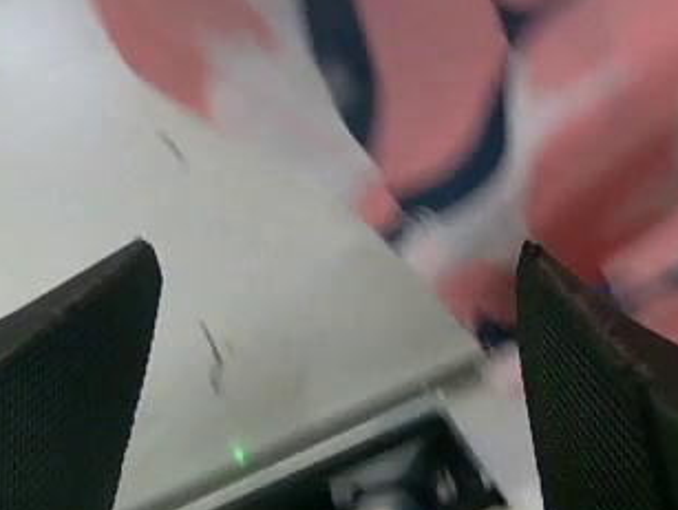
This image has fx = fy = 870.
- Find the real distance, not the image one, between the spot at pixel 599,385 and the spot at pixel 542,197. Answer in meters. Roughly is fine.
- That's roughly 0.21 meters.
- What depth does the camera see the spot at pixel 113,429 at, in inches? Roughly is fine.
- 5 inches.
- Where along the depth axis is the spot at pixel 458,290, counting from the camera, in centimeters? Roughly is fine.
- 33 centimeters, roughly.
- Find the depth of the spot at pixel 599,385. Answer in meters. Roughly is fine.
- Its depth is about 0.10 meters.
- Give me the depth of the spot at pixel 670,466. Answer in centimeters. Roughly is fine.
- 7 centimeters.
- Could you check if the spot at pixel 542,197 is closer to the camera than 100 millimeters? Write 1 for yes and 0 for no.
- 0
